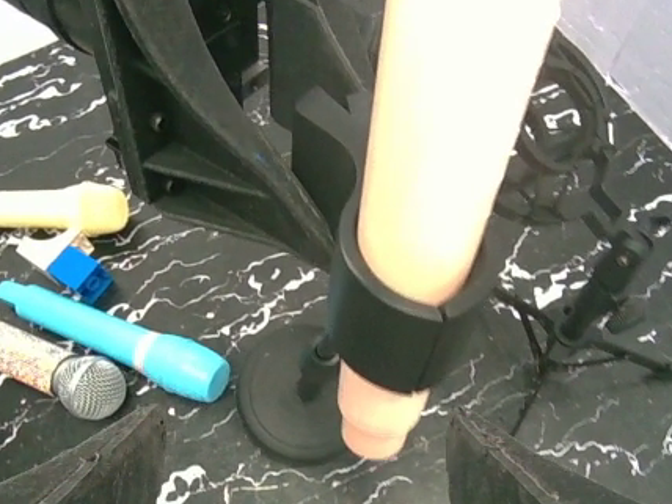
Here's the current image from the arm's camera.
Q1. Relative to my gripper, is the round-based stand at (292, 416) on the left or the right?
A1. left

Q2. Is the peach microphone at (470, 21) to your left, gripper-wise? Answer yes or no.
A2. no

Q3. How far is the peach microphone at (470, 21) from where the picture was taken?
A3. 108 millimetres

Q4. What forward distance along the tool axis separates the fingertips from the round-based stand?
A4. 186 millimetres

